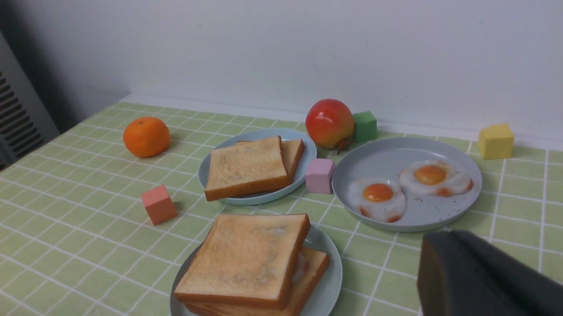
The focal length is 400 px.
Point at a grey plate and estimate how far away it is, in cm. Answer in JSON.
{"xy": [378, 159], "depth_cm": 58.8}
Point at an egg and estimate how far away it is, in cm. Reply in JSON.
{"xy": [376, 196], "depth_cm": 51.4}
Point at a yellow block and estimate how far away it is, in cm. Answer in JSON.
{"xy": [495, 143], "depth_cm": 53.4}
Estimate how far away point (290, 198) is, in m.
0.556
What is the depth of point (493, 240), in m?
0.439
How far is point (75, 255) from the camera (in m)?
0.536
